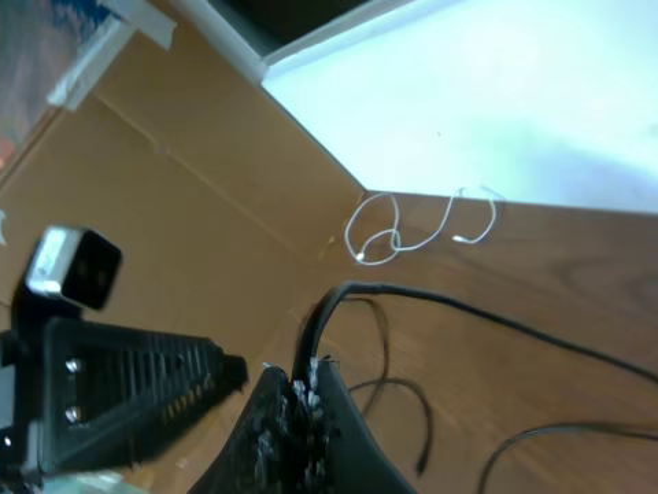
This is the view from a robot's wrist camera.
Operator: Estimate the distance from the camera to pixel <259, 107>. Answer in inches. No need to be exact. Answer in JSON.
Robot: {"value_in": 35}
Operator: Estimate the distance from the camera to pixel <527, 338>. Answer in inches. No need to be exact. Answer in JSON.
Robot: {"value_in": 23}
Operator: Estimate the distance from the camera to pixel <154, 297>. Answer in inches. No need to be exact. Answer in JSON.
Robot: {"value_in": 33}
Operator: Estimate the distance from the camera to pixel <71, 424>. Answer in inches. No need to be exact. Answer in JSON.
Robot: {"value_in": 7}
Operator: Estimate the distance from the camera to pixel <70, 120>. Answer in inches. No need to be exact. Answer in JSON.
Robot: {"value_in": 28}
Operator: Estimate the distance from the camera to pixel <610, 342>. Answer in inches. No need to be exact. Answer in JSON.
Robot: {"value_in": 21}
Operator: Give me the direct distance from pixel <71, 424> to pixel <610, 342>. Answer in inches. No need to be exact. Answer in JSON.
Robot: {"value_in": 22}
